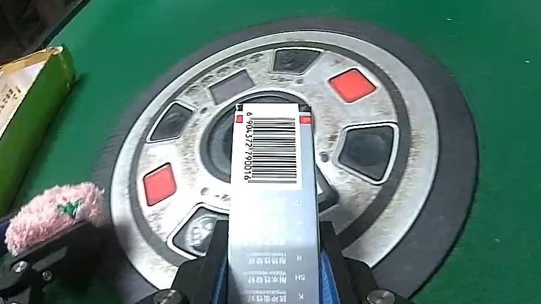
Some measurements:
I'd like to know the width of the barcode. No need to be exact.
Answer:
About 17 millimetres.
